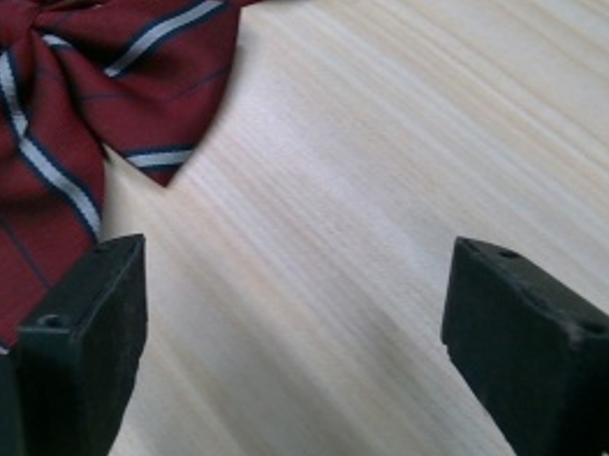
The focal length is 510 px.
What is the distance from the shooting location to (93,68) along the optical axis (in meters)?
0.138

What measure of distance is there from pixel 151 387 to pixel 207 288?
0.028 metres

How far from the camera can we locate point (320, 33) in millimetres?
160

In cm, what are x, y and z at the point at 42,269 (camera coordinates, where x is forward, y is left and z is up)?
(12.1, 6.6, -1.1)

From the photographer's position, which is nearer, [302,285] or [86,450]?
[86,450]

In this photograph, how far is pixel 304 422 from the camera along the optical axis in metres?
0.120

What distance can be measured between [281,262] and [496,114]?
0.078m

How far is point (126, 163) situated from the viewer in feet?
0.459

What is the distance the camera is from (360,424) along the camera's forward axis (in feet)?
0.396

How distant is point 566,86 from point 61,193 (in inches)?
5.83

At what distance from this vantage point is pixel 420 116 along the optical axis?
151 mm

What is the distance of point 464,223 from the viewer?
0.461 feet

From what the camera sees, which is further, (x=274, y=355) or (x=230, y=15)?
(x=230, y=15)

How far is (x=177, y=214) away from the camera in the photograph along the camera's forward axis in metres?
0.136

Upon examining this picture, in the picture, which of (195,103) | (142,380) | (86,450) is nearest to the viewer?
(86,450)

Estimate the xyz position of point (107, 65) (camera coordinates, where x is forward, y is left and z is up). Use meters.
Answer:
(0.141, 0.057, 0.047)

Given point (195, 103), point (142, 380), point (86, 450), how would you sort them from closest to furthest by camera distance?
point (86, 450)
point (142, 380)
point (195, 103)

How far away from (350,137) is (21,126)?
9.3cm

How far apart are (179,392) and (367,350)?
0.047 meters

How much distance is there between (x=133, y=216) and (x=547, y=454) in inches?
4.22

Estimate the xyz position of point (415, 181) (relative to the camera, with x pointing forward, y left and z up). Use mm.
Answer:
(144, -30, 13)

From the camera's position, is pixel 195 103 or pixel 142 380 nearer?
pixel 142 380

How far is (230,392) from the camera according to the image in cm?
12.1
